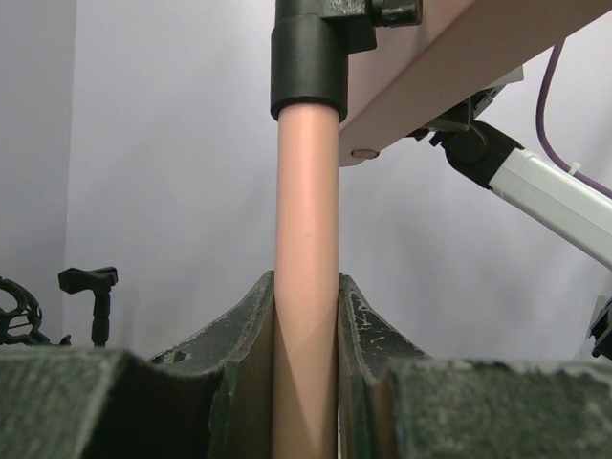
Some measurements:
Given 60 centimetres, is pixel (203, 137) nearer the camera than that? No.
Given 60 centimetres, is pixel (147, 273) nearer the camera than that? No.
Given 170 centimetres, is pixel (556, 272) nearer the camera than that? Yes.
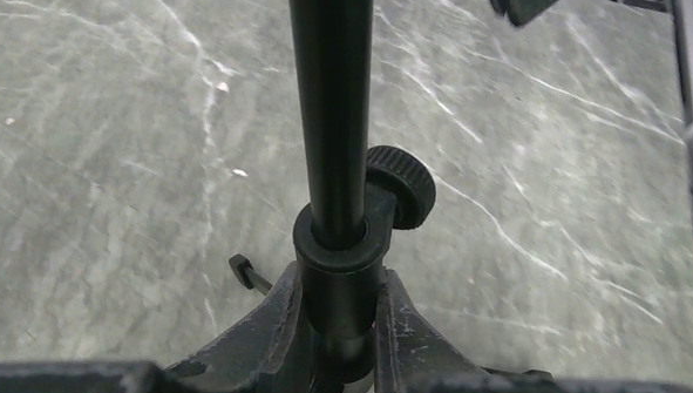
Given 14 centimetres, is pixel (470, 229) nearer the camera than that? No.
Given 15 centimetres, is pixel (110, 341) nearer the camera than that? No.
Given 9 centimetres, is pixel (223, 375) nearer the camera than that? Yes.
